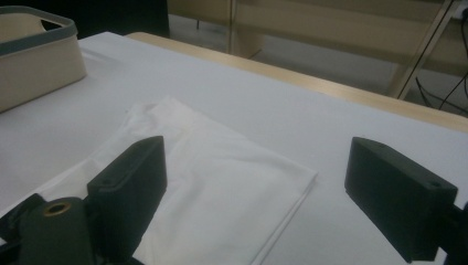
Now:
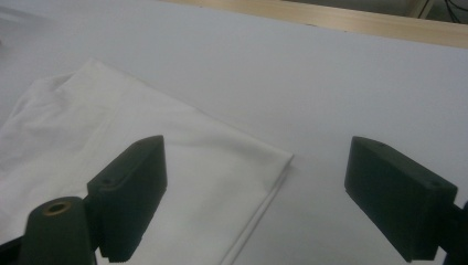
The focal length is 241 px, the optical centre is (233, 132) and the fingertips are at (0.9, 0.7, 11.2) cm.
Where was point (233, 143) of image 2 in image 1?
[274, 161]
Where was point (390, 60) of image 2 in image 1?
[377, 123]
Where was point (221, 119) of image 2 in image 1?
[264, 146]
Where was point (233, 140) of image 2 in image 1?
[274, 160]
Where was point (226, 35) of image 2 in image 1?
[261, 92]
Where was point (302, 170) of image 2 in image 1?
[323, 185]
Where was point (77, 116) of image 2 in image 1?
[164, 132]
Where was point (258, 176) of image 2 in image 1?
[293, 184]
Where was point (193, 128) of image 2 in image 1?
[246, 150]
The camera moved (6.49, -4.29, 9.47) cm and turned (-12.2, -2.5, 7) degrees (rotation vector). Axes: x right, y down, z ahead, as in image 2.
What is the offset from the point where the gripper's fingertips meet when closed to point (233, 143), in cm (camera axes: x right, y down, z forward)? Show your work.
Match in image 1: (274, 161)
Lens distortion: small
Without the rotation = (274, 161) rotated by (12.2, 2.5, -7) degrees = (285, 104)
Shift in x = 285 - 233 = 52 px
Pixels from centre = 285 - 233 = 52 px
Depth = (focal length · move right - pixels from centre · move ahead) / shift = (241 · 6.49 - 52 · 9.47) / 52 = (1564.09 - 492.44) / 52 = 1071.65 / 52 = 20.6 cm
Right of the camera = (x - centre x) · depth / focal length = (233 - 233) · 20.6 / 241 = 0.0 cm
Down from the camera = (y - centre y) · depth / focal length = (143 - 132) · 20.6 / 241 = 0.9 cm
Offset = (right, down, depth) - fingertips = (0.0, 0.9, 20.6) - (0.9, 0.7, 11.2) = (-0.9, 0.2, 9.4) cm
Between the fingers? no
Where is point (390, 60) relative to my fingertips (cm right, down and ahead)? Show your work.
Match in image 1: (377, 123)
Lens distortion: small, but the parallax is too slight for a reliable depth
Estimated depth ≈ 24.7 cm
Right of the camera ≈ 16.2 cm
Down from the camera ≈ -7.5 cm
Offset = (right, down, depth) - fingertips = (16.2, -7.5, 24.7) - (0.9, 0.7, 11.2) = (15.3, -8.2, 13.5) cm
Between the fingers? no
